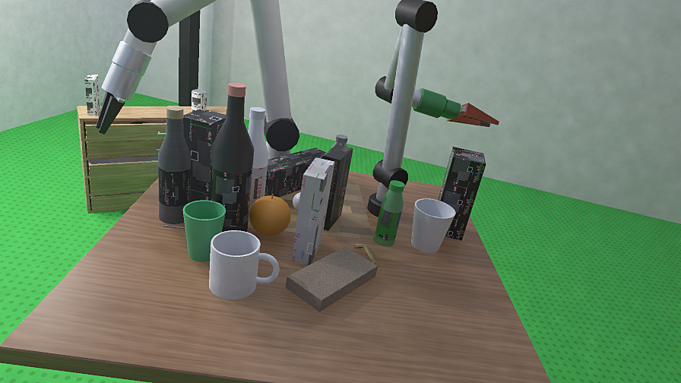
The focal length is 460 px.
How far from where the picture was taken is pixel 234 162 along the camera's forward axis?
815 mm

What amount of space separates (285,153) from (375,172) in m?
0.264

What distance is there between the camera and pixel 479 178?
982 millimetres

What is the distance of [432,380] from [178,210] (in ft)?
1.866

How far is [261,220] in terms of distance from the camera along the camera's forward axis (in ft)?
2.946

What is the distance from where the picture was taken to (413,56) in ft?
3.048

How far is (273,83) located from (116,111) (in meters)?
0.362

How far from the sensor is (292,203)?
1.082 metres

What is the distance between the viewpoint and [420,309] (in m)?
0.802

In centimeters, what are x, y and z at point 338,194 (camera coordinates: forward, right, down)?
(98.6, -0.4, 0.6)

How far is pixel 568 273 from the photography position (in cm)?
247.7

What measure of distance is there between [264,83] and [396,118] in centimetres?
34.2

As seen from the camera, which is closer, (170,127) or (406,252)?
(170,127)

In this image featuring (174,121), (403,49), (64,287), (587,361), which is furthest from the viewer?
(587,361)

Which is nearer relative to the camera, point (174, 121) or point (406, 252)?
point (174, 121)

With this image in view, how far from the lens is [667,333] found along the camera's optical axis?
6.990ft

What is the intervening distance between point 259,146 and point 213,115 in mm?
114

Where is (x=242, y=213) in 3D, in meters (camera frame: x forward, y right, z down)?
(0.874, -0.185, 0.041)

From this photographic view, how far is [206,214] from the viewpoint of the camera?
2.778 ft

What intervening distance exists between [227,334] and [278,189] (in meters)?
0.461

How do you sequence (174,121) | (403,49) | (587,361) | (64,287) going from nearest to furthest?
(64,287)
(174,121)
(403,49)
(587,361)

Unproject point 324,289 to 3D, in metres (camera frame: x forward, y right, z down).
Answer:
(0.771, -0.026, 0.163)
